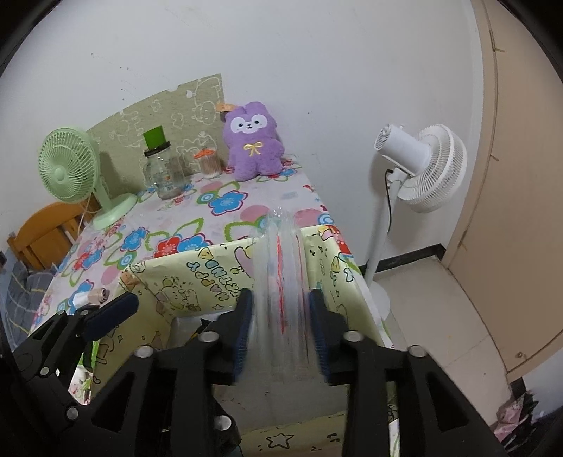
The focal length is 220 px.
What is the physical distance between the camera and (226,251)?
17.4cm

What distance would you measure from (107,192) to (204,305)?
1.836ft

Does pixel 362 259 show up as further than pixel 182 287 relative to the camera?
Yes

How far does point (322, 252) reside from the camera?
176mm

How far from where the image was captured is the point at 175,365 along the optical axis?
6.2cm

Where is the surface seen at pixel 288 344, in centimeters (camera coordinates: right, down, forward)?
(0.5, 5.8, 11.2)

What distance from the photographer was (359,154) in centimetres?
65.4

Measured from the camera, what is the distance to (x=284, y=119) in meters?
0.554

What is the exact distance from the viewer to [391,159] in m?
0.513

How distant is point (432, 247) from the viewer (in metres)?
1.069

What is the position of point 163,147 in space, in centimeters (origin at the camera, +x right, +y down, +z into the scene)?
(-27.5, -22.3, 42.7)

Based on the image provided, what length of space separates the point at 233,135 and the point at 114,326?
1.570 ft

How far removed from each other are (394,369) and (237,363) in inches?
2.27

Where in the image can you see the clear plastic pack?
(283,281)

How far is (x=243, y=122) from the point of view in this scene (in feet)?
1.541

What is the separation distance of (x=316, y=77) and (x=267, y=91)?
146mm

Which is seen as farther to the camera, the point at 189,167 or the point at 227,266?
the point at 189,167

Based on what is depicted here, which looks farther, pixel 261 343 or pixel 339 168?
pixel 339 168
